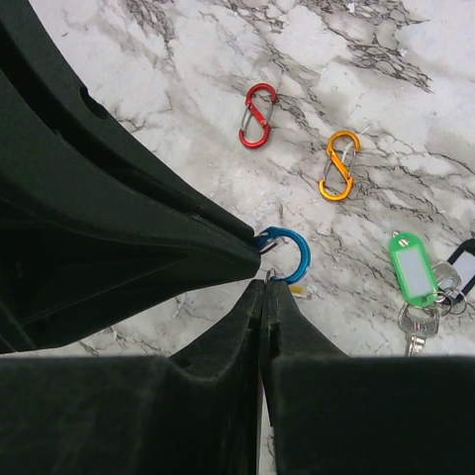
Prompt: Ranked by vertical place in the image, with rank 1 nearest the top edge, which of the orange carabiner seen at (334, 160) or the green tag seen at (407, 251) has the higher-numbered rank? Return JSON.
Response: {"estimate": "the green tag"}

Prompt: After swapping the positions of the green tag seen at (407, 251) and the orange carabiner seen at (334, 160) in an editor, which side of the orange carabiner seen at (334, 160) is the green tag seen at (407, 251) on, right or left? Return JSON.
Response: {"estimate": "left"}

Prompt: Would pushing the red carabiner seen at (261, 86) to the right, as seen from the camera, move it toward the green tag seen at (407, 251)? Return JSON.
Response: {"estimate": "yes"}

